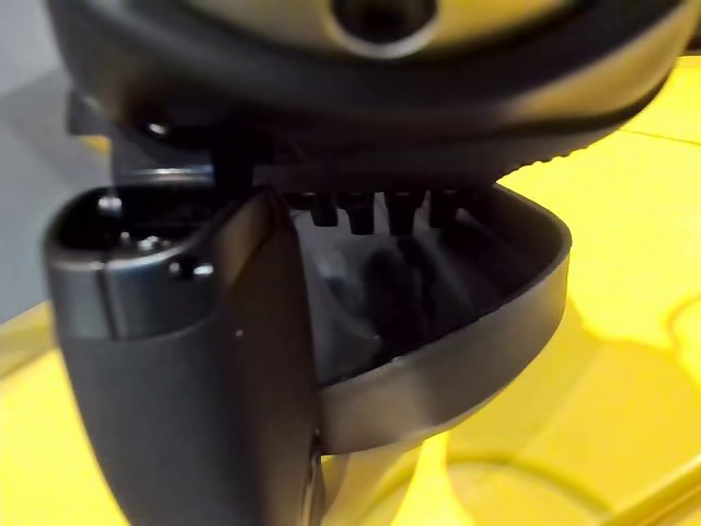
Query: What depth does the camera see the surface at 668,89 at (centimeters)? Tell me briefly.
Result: Depth: 25.9 centimeters.
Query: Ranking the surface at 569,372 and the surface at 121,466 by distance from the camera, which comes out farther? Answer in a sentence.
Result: The surface at 569,372 is the farther one.
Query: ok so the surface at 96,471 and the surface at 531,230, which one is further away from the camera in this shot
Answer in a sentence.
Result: That would be the surface at 96,471.
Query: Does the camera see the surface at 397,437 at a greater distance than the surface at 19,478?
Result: No
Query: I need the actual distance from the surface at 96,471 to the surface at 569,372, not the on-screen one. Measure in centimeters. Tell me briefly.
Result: Roughly 22.5 centimeters.
